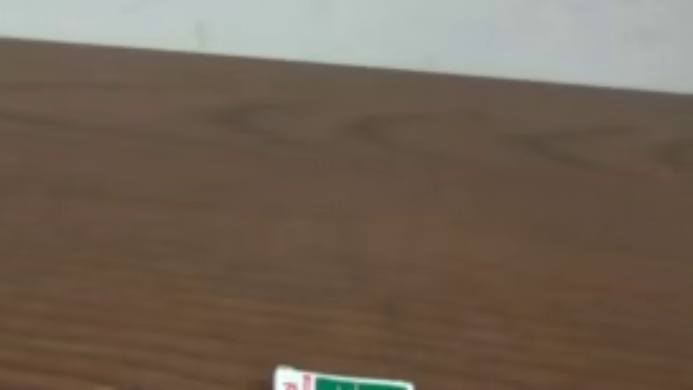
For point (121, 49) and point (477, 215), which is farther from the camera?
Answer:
point (121, 49)
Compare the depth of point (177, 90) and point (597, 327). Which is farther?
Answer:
point (177, 90)
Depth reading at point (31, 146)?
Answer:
47.7 cm
